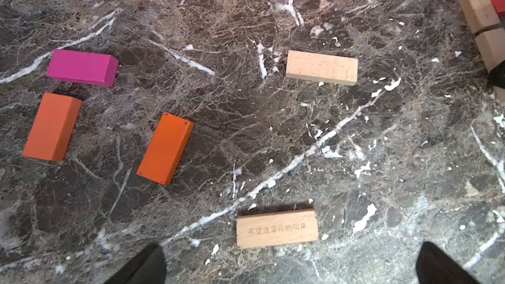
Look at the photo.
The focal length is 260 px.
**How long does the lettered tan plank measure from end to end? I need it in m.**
Maybe 0.075 metres.

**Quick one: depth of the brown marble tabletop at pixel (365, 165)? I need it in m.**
That's 0.266 metres.

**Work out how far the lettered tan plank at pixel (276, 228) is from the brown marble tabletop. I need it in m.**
0.106 metres or so.

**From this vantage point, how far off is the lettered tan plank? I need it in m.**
Somewhere near 0.238 metres.

